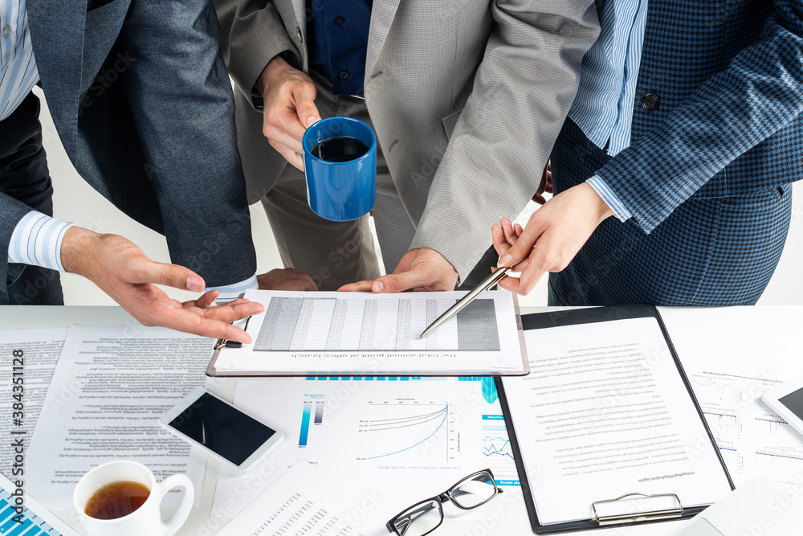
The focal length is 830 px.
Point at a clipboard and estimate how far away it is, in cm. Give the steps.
Pixel: (367, 371)
Edge pixels: (208, 369), (526, 357)
Apparent span = √((526 - 208)² + (369 - 357)²) = 318 px
Real span ≈ 31.6 cm
Distance from the camera = focal length · real span / apparent span = 830 · 31.6 / 318 = 82.5 cm
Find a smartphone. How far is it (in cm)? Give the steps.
Pixel: (220, 429)
Edge pixels: (170, 410), (271, 448)
Apparent span = √((271 - 170)² + (448 - 410)²) = 108 px
Real span ≈ 10.4 cm
Distance from the camera = focal length · real span / apparent span = 830 · 10.4 / 108 = 79.9 cm
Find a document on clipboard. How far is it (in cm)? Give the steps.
Pixel: (375, 336)
Edge pixels: (216, 345), (522, 333)
Apparent span = √((522 - 216)² + (345 - 333)²) = 306 px
Real span ≈ 31.2 cm
Distance from the camera = focal length · real span / apparent span = 830 · 31.2 / 306 = 84.6 cm
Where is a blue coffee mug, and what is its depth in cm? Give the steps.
Pixel: (342, 176)
Edge pixels: (336, 117), (344, 221)
Apparent span = √((344 - 336)² + (221 - 117)²) = 104 px
Real span ≈ 10.8 cm
Distance from the camera = focal length · real span / apparent span = 830 · 10.8 / 104 = 86.2 cm
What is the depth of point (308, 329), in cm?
85.6
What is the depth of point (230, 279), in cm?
104.6
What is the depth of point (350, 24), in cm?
100.6
